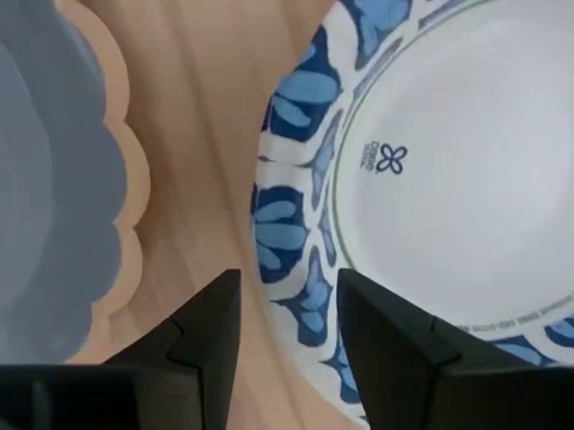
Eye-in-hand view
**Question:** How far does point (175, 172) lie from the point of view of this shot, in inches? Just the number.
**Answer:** 5.4

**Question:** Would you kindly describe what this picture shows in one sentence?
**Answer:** A black gripper is positioned over the rim of a white plate with a blue patterned border, with a grey scalloped-edged dish to its left, all on a light wooden-looking surface.

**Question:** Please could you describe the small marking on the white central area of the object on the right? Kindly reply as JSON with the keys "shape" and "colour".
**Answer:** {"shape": "four-petalled flower-like symbol with small lettering beside it", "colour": "dark blue"}

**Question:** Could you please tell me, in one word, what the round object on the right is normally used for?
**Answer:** Serving

